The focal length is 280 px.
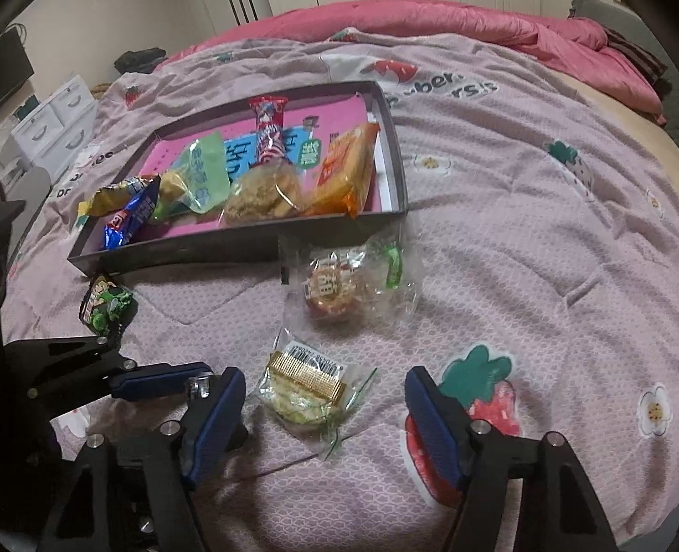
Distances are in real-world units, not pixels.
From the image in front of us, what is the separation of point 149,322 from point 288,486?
0.476 ft

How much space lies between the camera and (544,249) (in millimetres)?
137

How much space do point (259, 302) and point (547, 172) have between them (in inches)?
10.01

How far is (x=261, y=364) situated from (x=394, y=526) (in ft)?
0.344

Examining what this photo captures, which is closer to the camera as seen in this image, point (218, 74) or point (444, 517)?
point (444, 517)

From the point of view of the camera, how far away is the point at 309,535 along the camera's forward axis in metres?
0.084

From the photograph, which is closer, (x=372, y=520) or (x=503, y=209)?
(x=372, y=520)

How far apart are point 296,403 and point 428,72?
366 mm

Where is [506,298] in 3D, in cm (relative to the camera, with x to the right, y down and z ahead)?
(8.6, 1.0, 12.5)

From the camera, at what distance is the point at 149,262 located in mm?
179

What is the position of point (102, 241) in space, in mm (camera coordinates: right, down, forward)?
(-255, -44, 221)

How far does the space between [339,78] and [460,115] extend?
192mm

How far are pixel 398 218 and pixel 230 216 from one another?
10.6cm

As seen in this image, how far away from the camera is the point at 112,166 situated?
299 millimetres

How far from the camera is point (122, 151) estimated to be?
0.325 meters

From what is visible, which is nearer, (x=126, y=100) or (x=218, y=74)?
(x=218, y=74)

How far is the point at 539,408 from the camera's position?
0.092 metres

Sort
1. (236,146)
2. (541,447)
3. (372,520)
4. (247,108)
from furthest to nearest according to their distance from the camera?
(247,108)
(236,146)
(372,520)
(541,447)

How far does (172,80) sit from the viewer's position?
422mm

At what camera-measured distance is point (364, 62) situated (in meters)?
0.306

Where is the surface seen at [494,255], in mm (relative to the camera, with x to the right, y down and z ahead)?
(85, -13, 137)

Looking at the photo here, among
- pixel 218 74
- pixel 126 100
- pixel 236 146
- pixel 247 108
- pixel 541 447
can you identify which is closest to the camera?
pixel 541 447

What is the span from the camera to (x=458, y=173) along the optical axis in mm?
200
